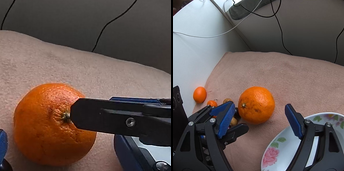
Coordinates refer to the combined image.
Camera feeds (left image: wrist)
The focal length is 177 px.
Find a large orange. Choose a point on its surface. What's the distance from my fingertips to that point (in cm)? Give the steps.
Where the fingertips would meet: at (61, 130), depth ≈ 13.1 cm
Large orange: at (55, 125), depth ≈ 12.3 cm
Forward = object depth − fingertip depth = 12.3 − 13.1 = -0.8 cm
Right of the fingertips ≈ -0.4 cm
Down from the fingertips ≈ -0.6 cm
Distance = √(forward² + right² + down²) = √((-0.8)² + (-0.4)² + (-0.6)²) = 1.1 cm
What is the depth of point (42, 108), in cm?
12.8
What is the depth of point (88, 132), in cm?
13.1
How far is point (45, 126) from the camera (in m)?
0.12
